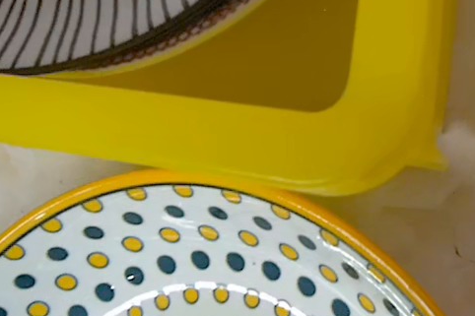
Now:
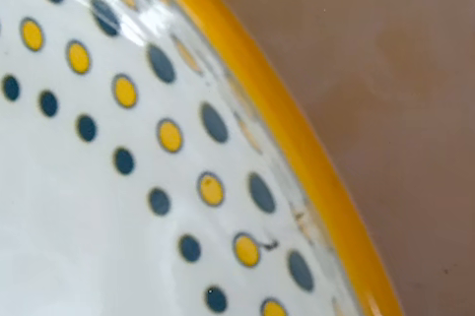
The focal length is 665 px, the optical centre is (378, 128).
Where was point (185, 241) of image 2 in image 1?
out of view
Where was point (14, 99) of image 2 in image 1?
out of view
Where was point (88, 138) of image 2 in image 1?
out of view
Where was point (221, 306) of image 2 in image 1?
out of view
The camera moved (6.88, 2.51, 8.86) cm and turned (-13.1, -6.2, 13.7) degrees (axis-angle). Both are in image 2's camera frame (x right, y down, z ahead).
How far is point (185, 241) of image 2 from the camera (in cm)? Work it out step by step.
Match in image 1: out of view, so can't triangulate
Depth by eye ≈ 11.4 cm
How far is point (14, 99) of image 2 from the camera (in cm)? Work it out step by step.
Match in image 1: out of view, so can't triangulate
Depth by eye ≈ 12.1 cm
